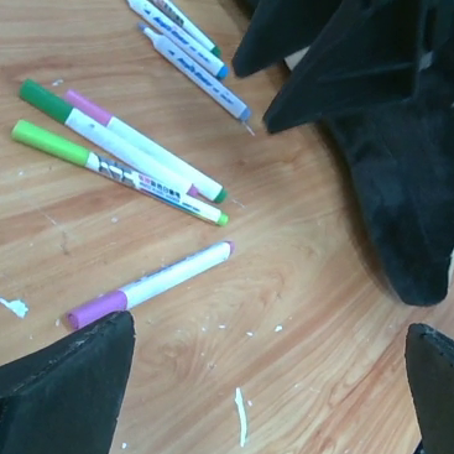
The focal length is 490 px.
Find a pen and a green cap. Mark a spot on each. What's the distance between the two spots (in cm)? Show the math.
Pen: pixel (205, 184), depth ≈ 34.1 cm
Green cap: pixel (27, 131), depth ≈ 27.1 cm
Gap across the image ≈ 9.4 cm
Depth gap = 34.1 − 27.1 = 7.0 cm
Total distance = √(gap across the image² + depth gap²) = √(9.4² + 7.0²) = 11.7 cm
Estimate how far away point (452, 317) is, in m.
0.49
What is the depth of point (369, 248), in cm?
45.1
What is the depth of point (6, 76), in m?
0.29
